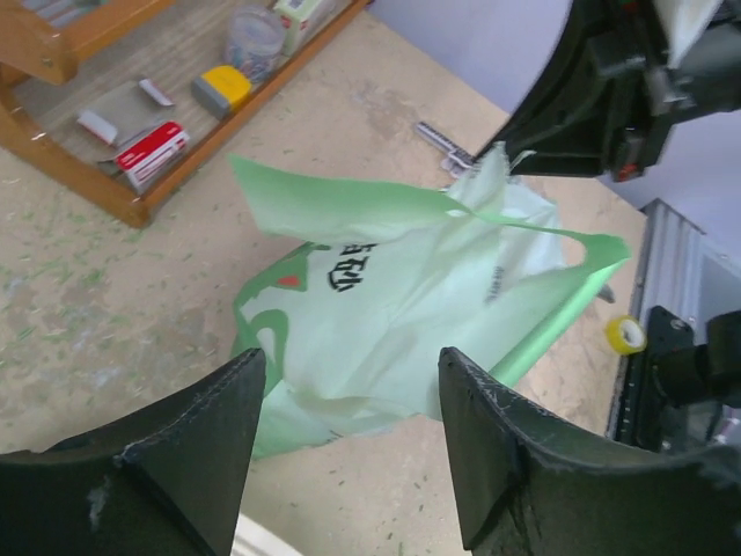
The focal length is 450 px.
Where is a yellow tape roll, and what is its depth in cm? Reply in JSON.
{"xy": [626, 336], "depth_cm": 57.2}
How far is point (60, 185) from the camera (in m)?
0.395
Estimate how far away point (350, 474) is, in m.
0.391
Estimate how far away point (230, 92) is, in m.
0.469
